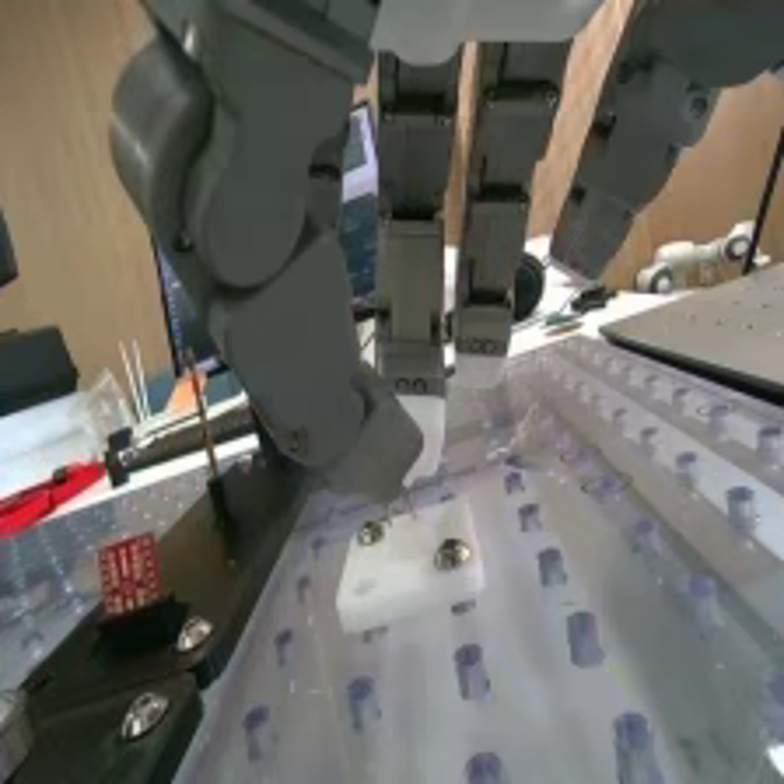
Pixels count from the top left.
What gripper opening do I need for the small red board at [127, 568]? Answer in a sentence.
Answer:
I'd put it at 0.7 inches.
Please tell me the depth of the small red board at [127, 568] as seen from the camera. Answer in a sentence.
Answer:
I'd say 5.9 inches.
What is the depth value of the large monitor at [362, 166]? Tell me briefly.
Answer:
37.6 inches or so.
